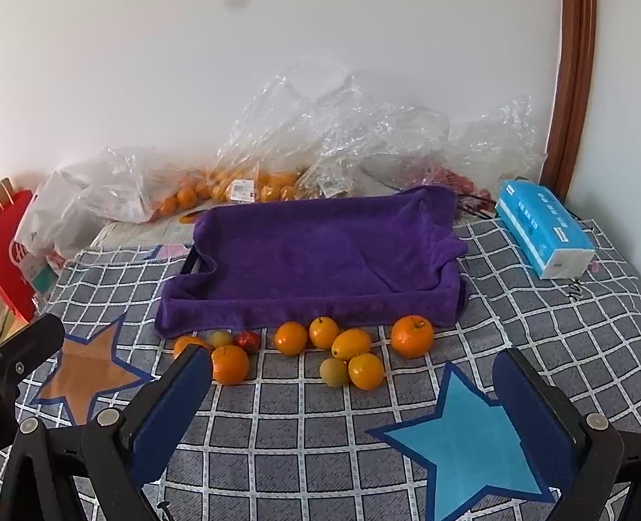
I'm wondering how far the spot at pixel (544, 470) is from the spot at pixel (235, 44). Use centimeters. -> 66.0
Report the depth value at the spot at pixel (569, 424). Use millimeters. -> 56
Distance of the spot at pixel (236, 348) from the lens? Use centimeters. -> 30.9
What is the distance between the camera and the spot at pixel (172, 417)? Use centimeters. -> 8.0
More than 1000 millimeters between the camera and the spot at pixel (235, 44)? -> No.
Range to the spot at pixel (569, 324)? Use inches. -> 11.7
